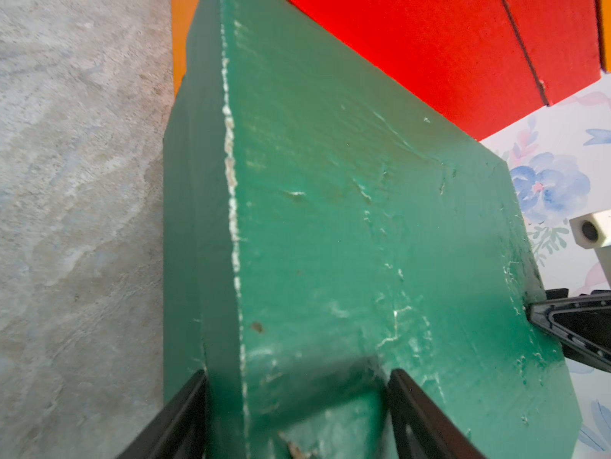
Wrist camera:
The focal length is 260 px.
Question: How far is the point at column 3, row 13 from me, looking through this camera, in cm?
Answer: Approximately 16.3 cm

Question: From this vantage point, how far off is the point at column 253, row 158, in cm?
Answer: Approximately 8.3 cm

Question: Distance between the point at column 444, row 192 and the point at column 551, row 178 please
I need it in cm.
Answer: Approximately 63.1 cm

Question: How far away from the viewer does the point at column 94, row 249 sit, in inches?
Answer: Approximately 6.0 in

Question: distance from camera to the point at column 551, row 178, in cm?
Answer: Approximately 59.1 cm

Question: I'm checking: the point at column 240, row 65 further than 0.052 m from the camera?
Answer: Yep

